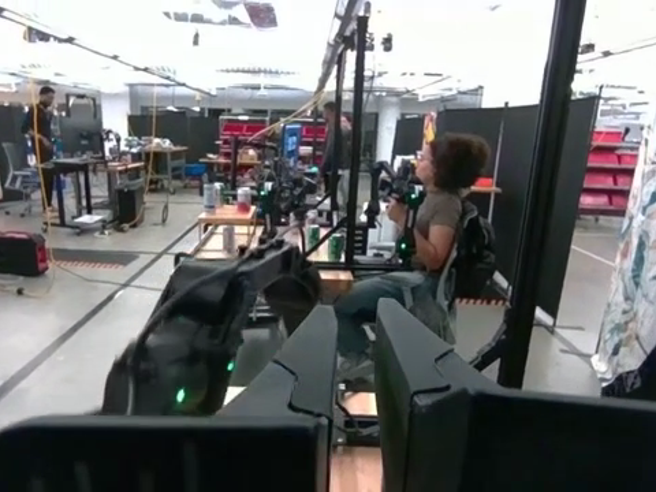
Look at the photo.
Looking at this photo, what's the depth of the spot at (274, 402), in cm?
Approximately 6.1cm.
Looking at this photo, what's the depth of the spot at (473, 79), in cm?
Approximately 519.3cm.
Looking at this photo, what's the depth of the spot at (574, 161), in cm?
Approximately 332.8cm.
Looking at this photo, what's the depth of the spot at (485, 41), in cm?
Approximately 485.4cm.
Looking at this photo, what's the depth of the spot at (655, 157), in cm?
Approximately 249.1cm.
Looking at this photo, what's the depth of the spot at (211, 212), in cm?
Approximately 230.2cm.
